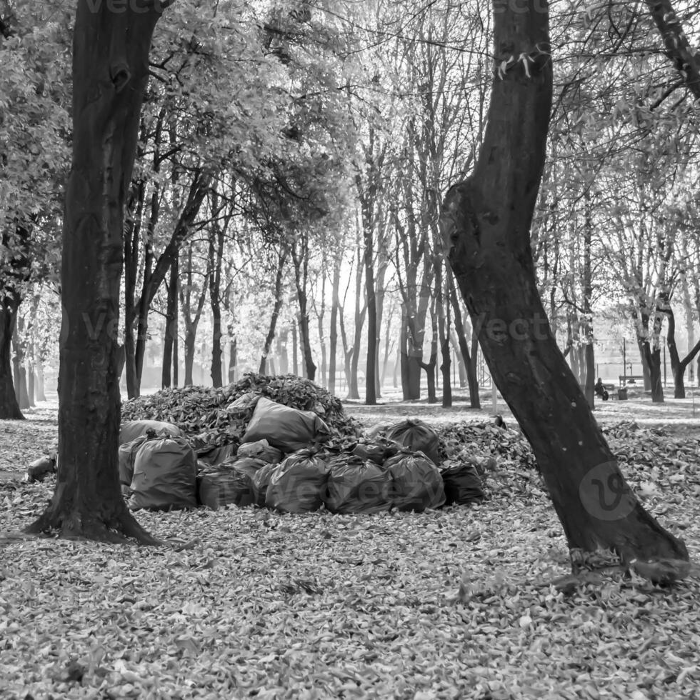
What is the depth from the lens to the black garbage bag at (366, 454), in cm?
851.6
